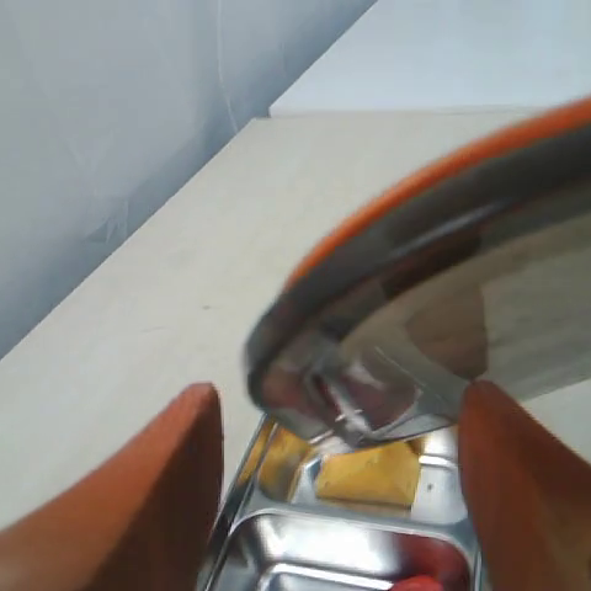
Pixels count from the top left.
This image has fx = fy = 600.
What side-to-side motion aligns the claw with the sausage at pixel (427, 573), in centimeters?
right 5.2 cm
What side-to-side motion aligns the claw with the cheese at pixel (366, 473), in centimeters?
right 1.9 cm
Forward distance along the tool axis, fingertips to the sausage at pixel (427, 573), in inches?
approximately 6.6 in
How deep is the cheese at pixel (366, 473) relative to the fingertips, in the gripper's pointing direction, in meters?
approximately 0.219 m
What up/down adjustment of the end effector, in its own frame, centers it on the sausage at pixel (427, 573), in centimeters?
down 21.5 cm
